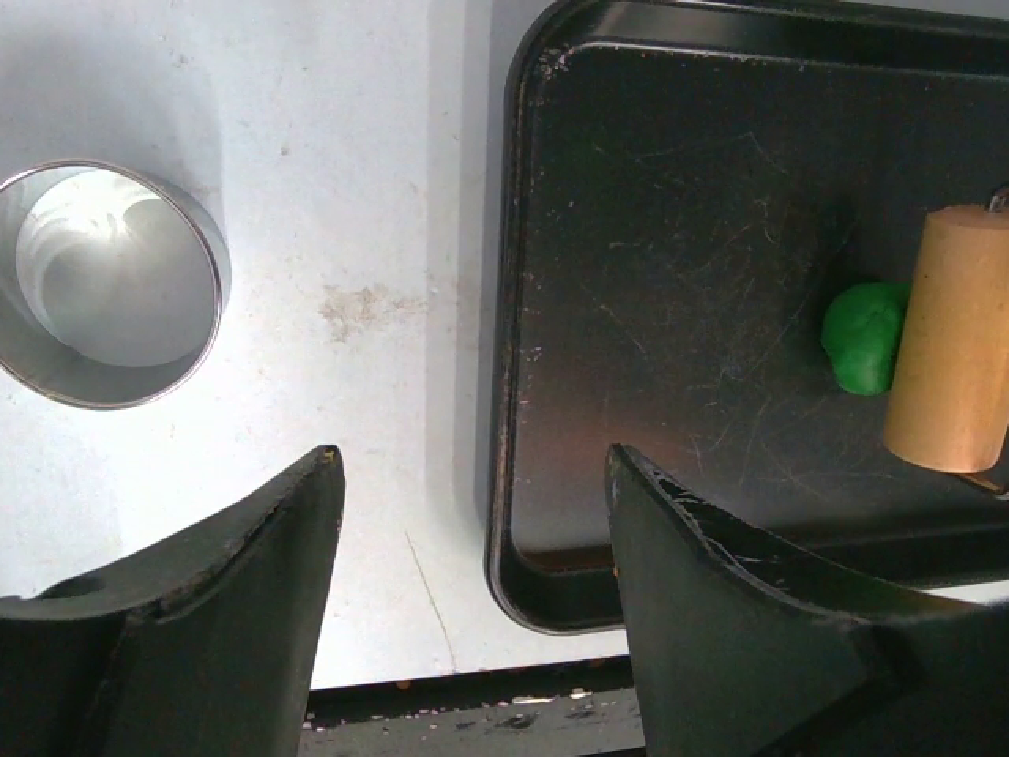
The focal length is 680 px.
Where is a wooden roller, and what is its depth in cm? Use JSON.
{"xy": [987, 251], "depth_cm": 22.5}
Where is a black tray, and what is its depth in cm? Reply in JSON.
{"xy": [746, 137], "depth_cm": 25.8}
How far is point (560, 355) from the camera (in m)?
0.269
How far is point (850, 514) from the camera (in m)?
0.328
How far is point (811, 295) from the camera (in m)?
0.286
